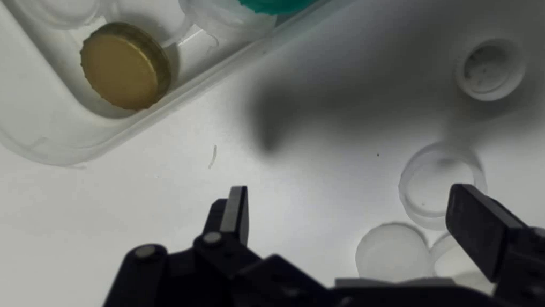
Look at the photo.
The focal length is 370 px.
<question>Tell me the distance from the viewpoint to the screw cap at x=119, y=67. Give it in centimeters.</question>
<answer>16.3 cm</answer>
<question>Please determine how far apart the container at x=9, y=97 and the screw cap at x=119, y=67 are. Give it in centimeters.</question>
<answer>4.8 cm</answer>
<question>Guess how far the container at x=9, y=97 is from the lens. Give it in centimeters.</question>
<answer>16.0 cm</answer>
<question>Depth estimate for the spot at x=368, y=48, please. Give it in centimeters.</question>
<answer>16.9 cm</answer>
